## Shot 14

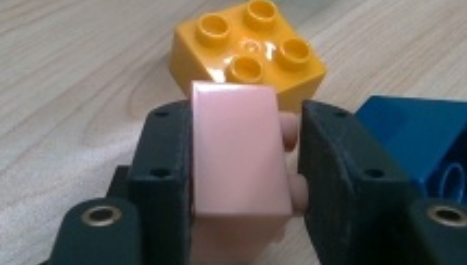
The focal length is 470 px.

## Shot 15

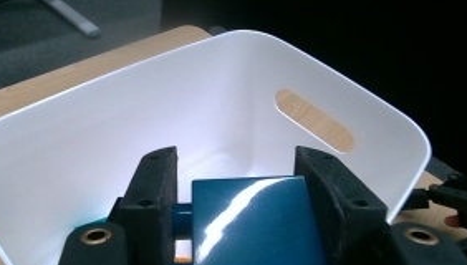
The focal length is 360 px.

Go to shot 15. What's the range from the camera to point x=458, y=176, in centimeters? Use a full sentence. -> Seen from the camera, point x=458, y=176 lies at a depth of 38.8cm.
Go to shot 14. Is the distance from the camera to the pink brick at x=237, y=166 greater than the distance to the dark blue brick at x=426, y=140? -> no
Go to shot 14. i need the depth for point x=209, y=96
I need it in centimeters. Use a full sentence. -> Looking through the camera, point x=209, y=96 is about 9.6cm away.
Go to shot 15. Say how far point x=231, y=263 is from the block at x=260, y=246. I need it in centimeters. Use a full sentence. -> Between point x=231, y=263 and the block at x=260, y=246, the distance is 0.9cm.
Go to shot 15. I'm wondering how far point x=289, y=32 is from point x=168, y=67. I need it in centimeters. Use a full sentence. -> The real-world distance between point x=168, y=67 and point x=289, y=32 is approximately 76.8cm.
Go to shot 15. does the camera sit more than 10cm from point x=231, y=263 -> no
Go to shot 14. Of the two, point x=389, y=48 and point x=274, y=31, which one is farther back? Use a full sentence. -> Checking point x=389, y=48 against point x=274, y=31, the farther from the camera turns out to be point x=389, y=48.
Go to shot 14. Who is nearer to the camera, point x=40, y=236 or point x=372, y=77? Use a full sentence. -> Between point x=40, y=236 and point x=372, y=77, the one closer to the camera is point x=40, y=236.
